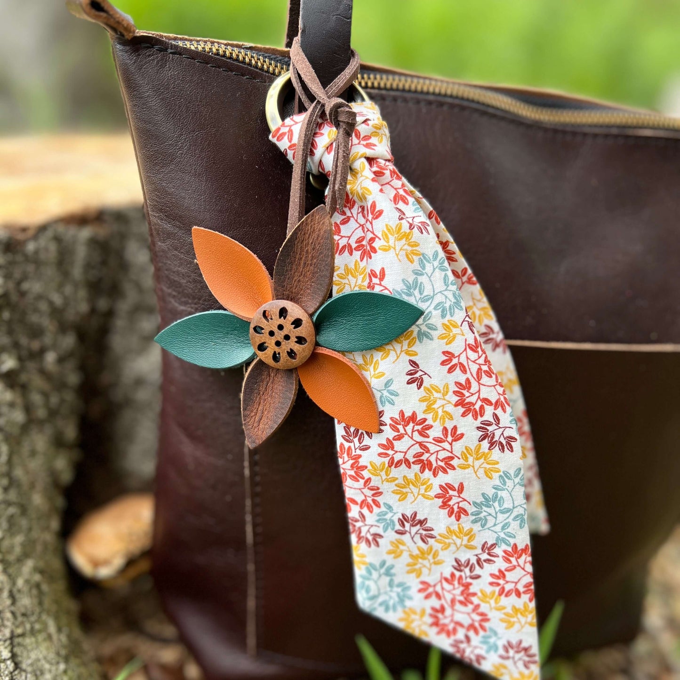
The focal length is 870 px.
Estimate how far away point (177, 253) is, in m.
0.40
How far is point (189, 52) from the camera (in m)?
0.37
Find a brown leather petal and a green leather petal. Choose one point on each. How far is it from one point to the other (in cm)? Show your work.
Brown leather petal: pixel (307, 262), depth: about 35.4 cm
Green leather petal: pixel (363, 320), depth: about 35.7 cm
Gap across the image: about 3.3 cm
Depth gap = 35.7 - 35.4 = 0.3 cm
Distance = sqrt(gap across the image^2 + depth gap^2) = sqrt(3.3^2 + 0.3^2) = 3.3 cm
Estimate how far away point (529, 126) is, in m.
0.45
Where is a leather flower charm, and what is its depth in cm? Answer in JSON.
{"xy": [288, 328], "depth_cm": 35.5}
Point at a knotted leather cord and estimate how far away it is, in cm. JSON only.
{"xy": [309, 126], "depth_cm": 36.0}
